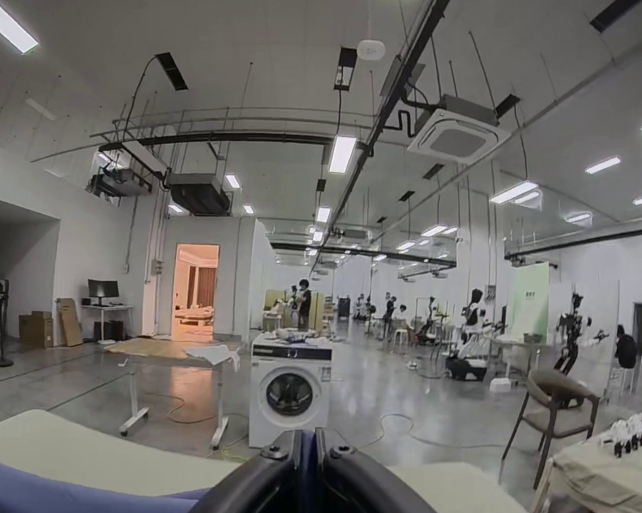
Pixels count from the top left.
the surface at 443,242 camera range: 8.70 m
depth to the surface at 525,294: 4.66 m
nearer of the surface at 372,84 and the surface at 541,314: The surface at 541,314
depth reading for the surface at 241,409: 2.67 m
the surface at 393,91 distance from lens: 3.14 m
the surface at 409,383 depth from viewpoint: 4.07 m
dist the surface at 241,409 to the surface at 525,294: 5.24 m
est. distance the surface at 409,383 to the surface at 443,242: 5.78 m
